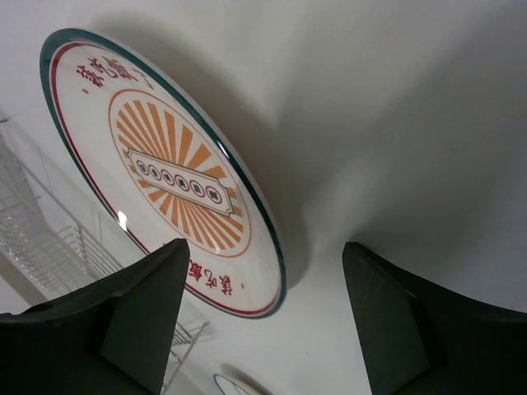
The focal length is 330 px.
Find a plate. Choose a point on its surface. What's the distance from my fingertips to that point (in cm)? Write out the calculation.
Where the fingertips would meet: at (263, 248), depth ≈ 14.9 cm
Plate: at (158, 164), depth ≈ 20.7 cm
Ahead = object depth - fingertip depth = 20.7 - 14.9 = 5.8 cm
Right of the fingertips ≈ -6.8 cm
Down from the fingertips ≈ -4.5 cm
Straight-line distance = √(ahead² + right² + down²) = √(5.8² + (-6.8)² + (-4.5)²) = 10.0 cm
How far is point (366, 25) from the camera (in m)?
0.089
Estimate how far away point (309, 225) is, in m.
0.158
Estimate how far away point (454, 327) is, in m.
0.061
